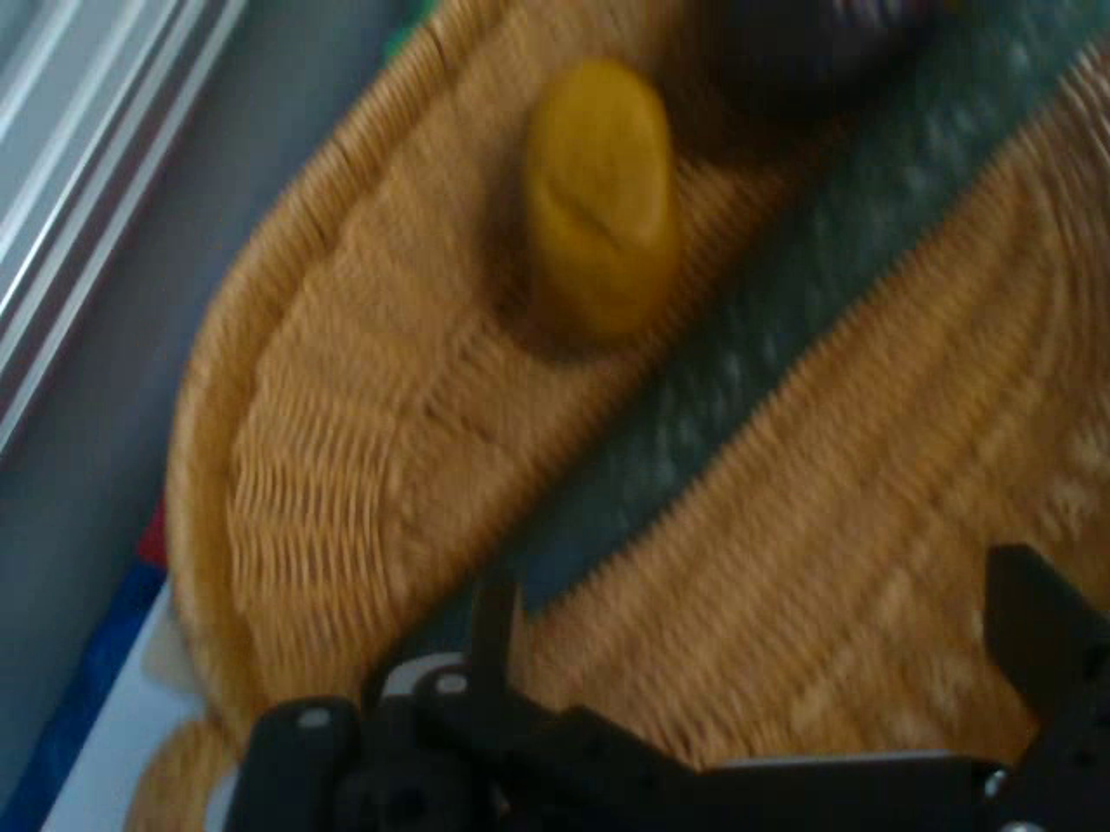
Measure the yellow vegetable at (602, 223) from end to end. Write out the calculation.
Real size ≈ 9.1 cm
Endpoints: (583, 63), (618, 347)
Apparent size = √((618 - 583)² + (347 - 63)²) = 286 px
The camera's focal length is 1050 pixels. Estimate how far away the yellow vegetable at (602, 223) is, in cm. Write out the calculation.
Distance = focal length × real size / apparent size = 1050 × 9.1 / 286 = 33.4 cm
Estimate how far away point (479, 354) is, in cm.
36.2
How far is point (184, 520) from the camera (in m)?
0.309
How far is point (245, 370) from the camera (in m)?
0.318
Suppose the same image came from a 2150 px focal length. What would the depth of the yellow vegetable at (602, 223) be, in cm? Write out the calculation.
Distance = focal length × real size / apparent size = 2150 × 9.1 / 286 = 68.4 cm
